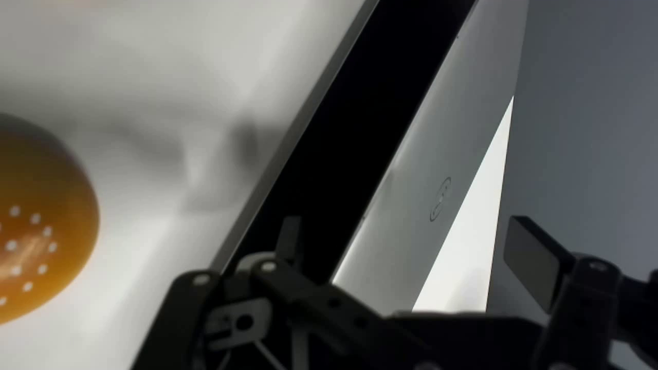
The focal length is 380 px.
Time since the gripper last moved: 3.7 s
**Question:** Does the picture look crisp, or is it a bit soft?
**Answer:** It looks rather soft and blurry, especially on the left side.

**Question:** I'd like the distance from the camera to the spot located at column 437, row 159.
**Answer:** 250 millimetres

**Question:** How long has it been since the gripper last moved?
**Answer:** 3.7 seconds

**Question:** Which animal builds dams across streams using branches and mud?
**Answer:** The beaver

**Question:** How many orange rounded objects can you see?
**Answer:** There is one, partly cut off by the edge.

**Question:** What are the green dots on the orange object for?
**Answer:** The dots are white, not green; their purpose isn't clear.

